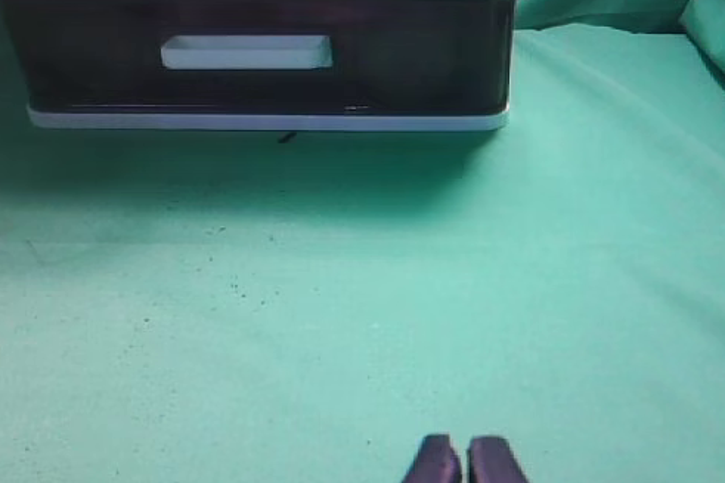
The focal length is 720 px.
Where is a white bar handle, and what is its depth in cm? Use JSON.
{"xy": [185, 52], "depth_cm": 42.7}
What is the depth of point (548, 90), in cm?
55.5
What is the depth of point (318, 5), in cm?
43.7
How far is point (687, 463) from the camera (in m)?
0.29
